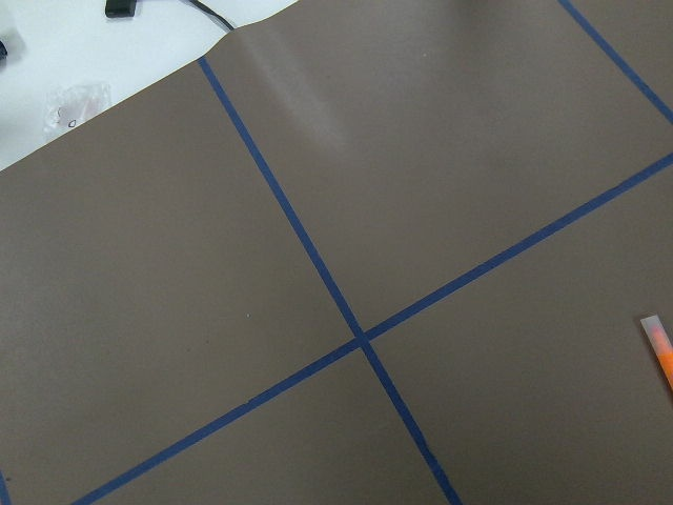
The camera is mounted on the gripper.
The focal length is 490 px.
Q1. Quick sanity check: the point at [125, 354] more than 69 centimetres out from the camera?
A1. no

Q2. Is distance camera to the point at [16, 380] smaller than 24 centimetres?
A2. no

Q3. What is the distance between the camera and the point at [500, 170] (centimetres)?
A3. The camera is 52.5 centimetres from the point at [500, 170].

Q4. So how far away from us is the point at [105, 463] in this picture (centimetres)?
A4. 50.1 centimetres from the camera.

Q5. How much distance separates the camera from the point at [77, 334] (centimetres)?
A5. About 53.9 centimetres from the camera.

